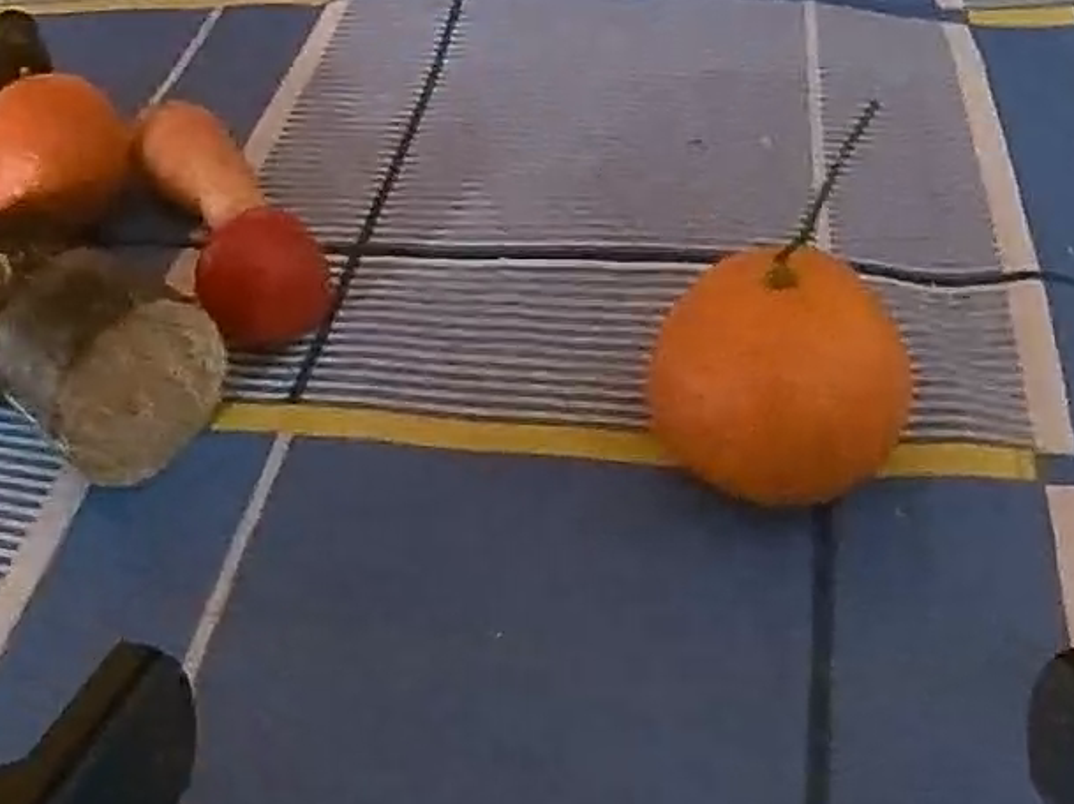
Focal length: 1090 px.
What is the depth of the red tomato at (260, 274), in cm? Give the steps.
Real span ≈ 2.6 cm
Endpoints: (225, 222), (301, 335)
Apparent span = sqrt((301 - 225)^2 + (335 - 222)^2) = 136 px
Depth = focal length * real span / apparent span = 1090 * 2.6 / 136 = 20.8 cm
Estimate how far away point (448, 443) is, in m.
0.183
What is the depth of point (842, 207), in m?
0.223
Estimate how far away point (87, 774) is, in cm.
7.9
